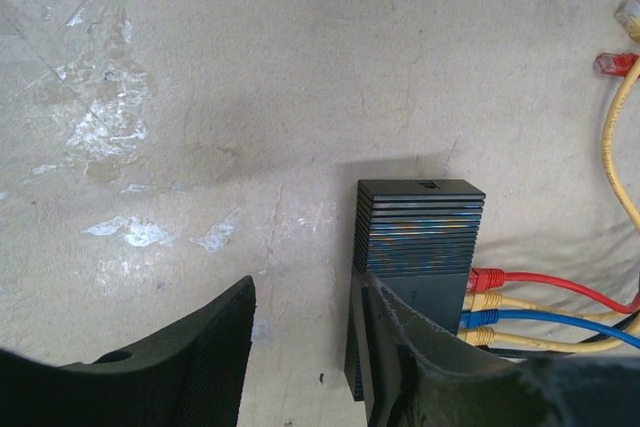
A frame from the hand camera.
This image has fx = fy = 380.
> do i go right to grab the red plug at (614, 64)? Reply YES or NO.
YES
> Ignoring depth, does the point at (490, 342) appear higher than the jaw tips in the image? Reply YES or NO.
NO.
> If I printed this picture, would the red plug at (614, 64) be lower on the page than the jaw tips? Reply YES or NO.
NO.
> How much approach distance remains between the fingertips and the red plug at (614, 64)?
15.6 cm ahead.
